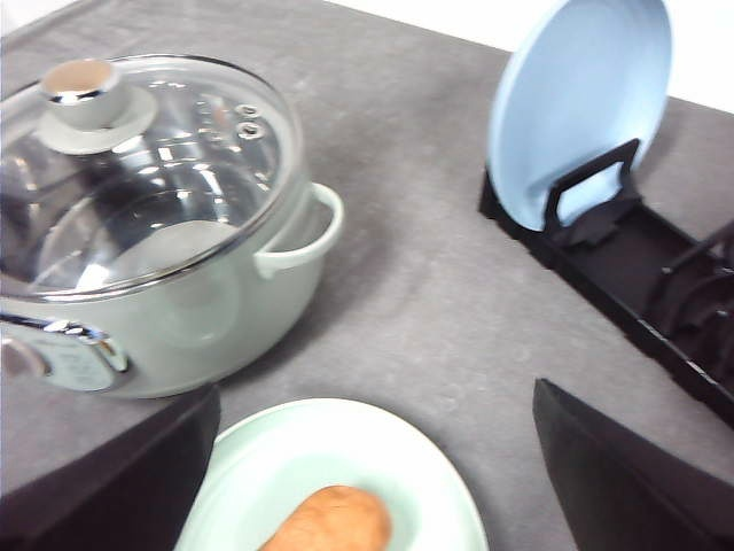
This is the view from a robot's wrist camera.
<question>which direction does the black dish rack located at 658,281 need to be dragged to reach the lid knob, right or left? Answer in JSON.</question>
<answer>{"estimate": "left"}</answer>
<question>in the image, relative to the orange-brown potato, is the black dish rack located at 658,281 left or right? Answer in JSON.</question>
<answer>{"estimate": "right"}</answer>
<question>Direction in the image for moving the black dish rack located at 658,281 to the lid knob? Answer up or down. Answer in JSON.</question>
<answer>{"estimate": "up"}</answer>
<question>Image-space vertical direction needed to move the black dish rack located at 658,281 onto the orange-brown potato: up or down? Answer in JSON.</question>
<answer>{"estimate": "down"}</answer>
<question>Is the lid knob too wide for the fingers, given they open to 0.026 m? Answer in JSON.</question>
<answer>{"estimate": true}</answer>
